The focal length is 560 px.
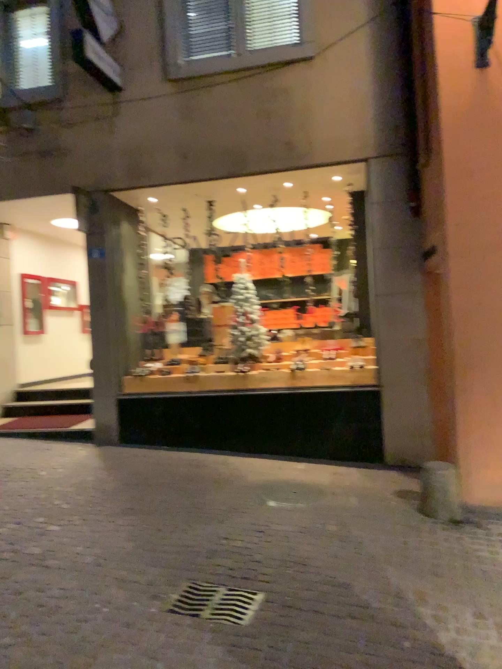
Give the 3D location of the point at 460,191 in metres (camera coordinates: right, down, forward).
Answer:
(1.82, -1.18, 4.82)

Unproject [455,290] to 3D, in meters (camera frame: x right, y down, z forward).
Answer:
(1.80, -0.33, 4.88)

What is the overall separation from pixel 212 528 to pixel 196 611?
3.78ft

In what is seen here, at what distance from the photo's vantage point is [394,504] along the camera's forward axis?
4.75 meters

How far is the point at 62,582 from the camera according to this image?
128 inches

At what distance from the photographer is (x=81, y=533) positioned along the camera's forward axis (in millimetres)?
3980

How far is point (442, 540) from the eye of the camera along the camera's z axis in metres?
4.04

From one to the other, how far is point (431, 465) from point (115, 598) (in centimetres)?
282

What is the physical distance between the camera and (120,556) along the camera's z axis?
3627 millimetres

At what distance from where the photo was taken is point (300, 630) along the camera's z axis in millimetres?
2824

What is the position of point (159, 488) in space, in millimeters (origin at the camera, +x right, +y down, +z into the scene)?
(-810, 1448, 4980)

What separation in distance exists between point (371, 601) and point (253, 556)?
0.85 meters

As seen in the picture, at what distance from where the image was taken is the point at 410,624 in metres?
2.93

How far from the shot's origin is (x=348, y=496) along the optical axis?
16.1 ft

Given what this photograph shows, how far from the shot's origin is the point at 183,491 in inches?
194
